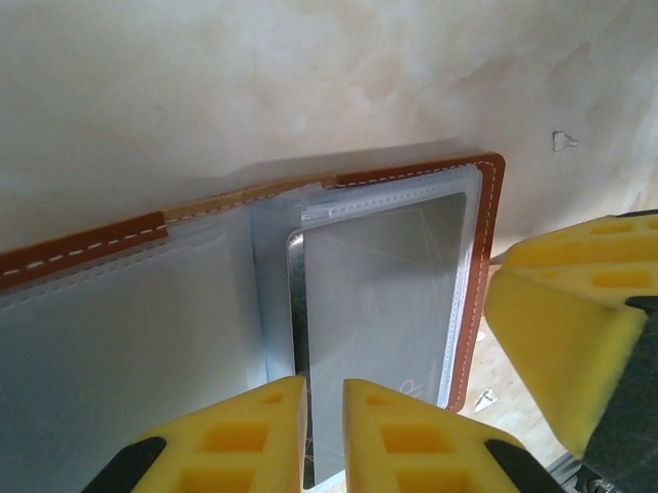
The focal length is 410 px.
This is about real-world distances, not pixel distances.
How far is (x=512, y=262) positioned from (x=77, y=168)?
0.114m

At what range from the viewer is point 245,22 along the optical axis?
0.079m

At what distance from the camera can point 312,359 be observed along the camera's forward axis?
102 mm

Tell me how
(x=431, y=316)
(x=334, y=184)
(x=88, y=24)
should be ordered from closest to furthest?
(x=88, y=24) → (x=334, y=184) → (x=431, y=316)

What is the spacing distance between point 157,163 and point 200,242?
0.062ft

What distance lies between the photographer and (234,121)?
0.085m

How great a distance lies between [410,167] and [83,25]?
0.079 m

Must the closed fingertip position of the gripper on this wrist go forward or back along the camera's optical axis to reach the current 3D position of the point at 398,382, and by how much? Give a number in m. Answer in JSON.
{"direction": "forward", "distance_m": 0.031}

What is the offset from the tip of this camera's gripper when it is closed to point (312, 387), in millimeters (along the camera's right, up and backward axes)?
(-3, -2, -12)

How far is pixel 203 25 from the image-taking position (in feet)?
0.248

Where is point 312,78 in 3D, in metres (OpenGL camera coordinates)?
(-0.002, 0.038, -0.090)

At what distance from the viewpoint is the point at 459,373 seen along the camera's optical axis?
0.154 metres

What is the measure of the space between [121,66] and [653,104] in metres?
0.192

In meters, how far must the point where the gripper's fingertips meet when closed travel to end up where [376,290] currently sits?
0.030

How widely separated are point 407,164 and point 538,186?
0.207 ft

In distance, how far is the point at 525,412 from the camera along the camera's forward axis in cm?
21.0

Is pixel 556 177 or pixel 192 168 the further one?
pixel 556 177

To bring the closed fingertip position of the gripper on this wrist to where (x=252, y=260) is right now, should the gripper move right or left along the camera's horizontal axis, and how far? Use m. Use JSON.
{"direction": "left", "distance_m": 0.018}

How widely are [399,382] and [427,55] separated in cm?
9.4

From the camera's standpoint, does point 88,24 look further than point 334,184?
No

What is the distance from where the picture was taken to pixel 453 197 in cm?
11.1

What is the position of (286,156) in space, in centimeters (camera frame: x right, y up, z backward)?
(-0.8, 2.2, -9.4)

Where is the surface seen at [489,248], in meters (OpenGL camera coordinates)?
(0.056, 0.001, -0.136)

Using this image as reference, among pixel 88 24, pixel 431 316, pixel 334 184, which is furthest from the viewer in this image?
pixel 431 316

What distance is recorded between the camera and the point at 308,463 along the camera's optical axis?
0.382 ft

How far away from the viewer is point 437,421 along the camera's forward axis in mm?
70

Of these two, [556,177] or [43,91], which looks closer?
[43,91]
